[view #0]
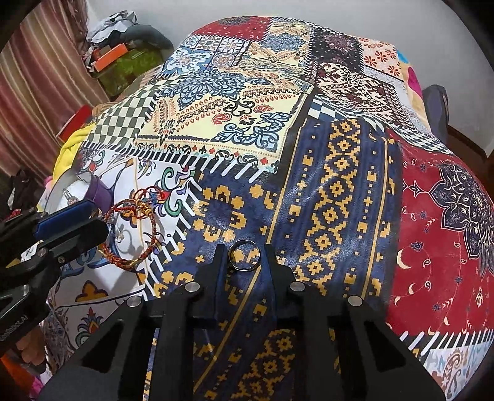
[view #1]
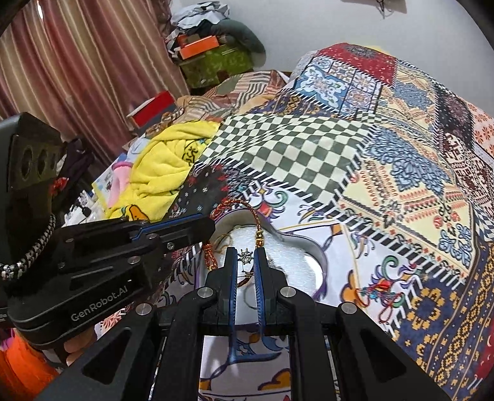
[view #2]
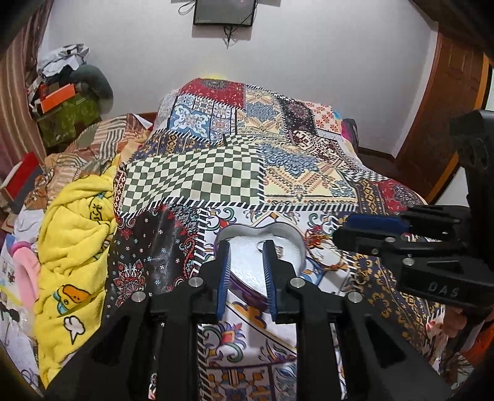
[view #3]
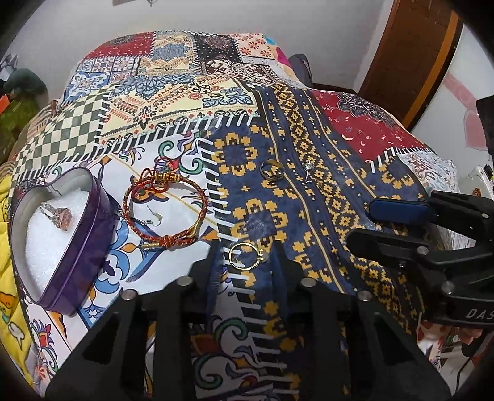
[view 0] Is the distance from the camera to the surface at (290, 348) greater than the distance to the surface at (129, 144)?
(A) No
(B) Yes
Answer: A
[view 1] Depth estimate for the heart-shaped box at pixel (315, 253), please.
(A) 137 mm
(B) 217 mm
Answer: A
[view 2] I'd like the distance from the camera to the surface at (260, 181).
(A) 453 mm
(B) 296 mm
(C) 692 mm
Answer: B
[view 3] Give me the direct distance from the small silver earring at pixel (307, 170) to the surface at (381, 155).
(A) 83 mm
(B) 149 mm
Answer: A
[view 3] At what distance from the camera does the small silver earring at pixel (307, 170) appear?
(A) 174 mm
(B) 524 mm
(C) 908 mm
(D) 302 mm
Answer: A
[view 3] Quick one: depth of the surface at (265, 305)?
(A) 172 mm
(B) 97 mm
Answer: B
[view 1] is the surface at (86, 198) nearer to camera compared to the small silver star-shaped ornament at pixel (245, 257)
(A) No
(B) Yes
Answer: A
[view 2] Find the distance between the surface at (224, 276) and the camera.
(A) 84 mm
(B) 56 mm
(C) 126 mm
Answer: A
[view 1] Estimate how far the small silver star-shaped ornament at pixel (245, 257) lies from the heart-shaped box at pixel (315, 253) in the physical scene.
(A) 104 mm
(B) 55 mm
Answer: B
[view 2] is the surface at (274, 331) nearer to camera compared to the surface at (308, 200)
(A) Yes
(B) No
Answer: A
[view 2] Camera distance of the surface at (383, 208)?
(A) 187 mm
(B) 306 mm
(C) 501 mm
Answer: B
